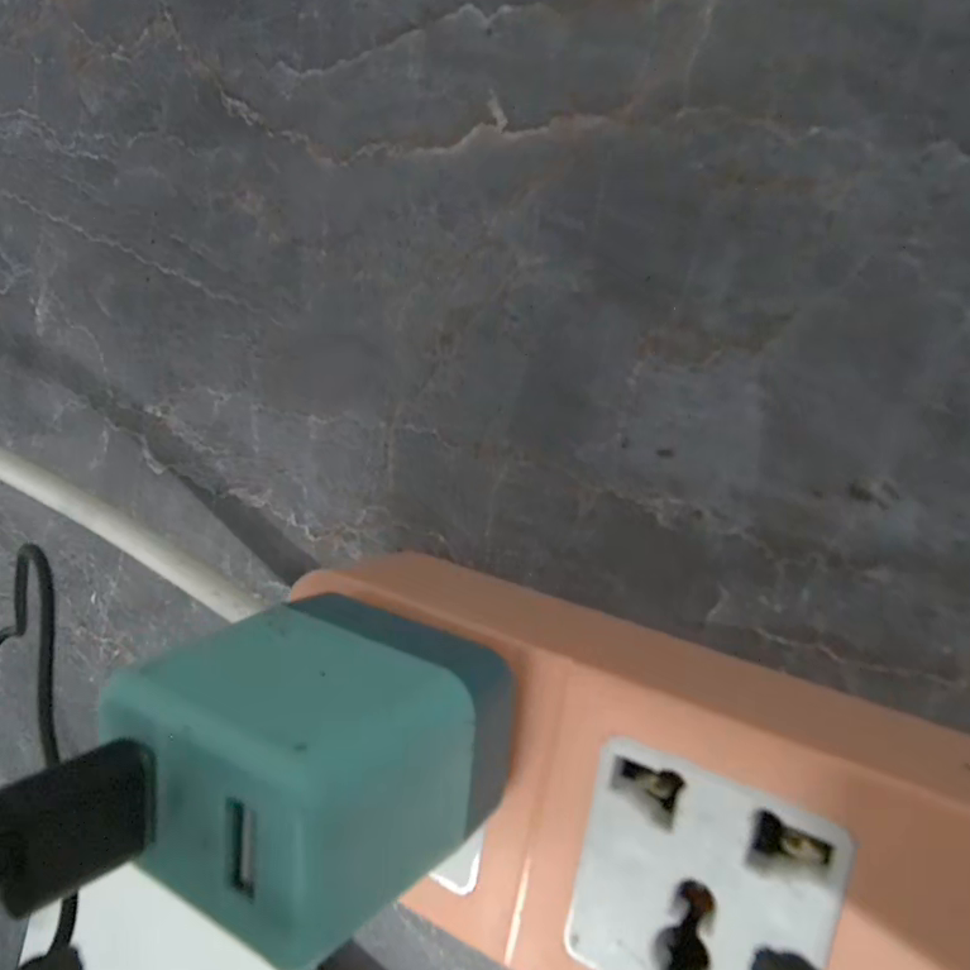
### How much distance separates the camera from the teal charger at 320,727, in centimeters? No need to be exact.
11

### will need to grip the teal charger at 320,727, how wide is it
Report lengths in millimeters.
53

